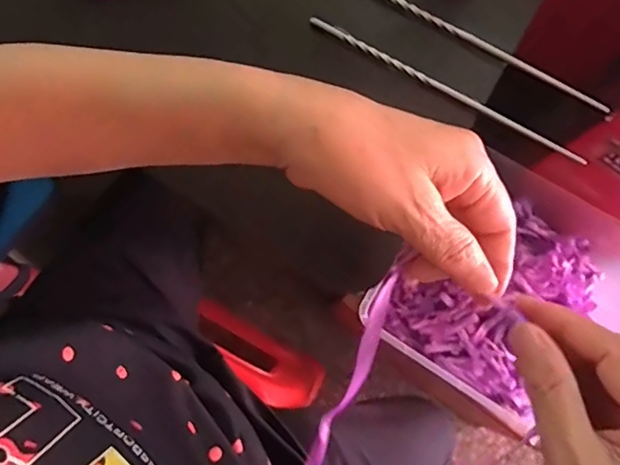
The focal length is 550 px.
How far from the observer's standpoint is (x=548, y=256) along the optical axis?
788mm

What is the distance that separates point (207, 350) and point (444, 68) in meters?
0.35

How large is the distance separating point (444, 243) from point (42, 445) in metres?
0.22

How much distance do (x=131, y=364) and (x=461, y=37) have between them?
350 millimetres

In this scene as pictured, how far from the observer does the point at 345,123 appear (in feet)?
0.75

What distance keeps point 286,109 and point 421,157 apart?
6.0 cm

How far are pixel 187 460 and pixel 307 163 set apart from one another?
241 millimetres

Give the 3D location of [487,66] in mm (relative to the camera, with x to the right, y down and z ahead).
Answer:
(135, -129, 424)

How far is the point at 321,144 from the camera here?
0.23m

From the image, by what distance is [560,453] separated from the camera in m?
0.24

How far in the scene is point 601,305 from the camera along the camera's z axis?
2.676 feet

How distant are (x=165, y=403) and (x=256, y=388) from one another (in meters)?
0.25

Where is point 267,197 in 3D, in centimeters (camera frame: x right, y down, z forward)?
(-8.5, -7.1, 104.6)

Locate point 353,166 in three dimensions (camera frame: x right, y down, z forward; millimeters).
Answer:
(17, -29, 232)

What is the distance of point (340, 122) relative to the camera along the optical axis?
229 mm

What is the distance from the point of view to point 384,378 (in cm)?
109.2

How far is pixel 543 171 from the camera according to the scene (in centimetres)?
77.6

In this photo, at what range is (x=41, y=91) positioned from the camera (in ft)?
0.85
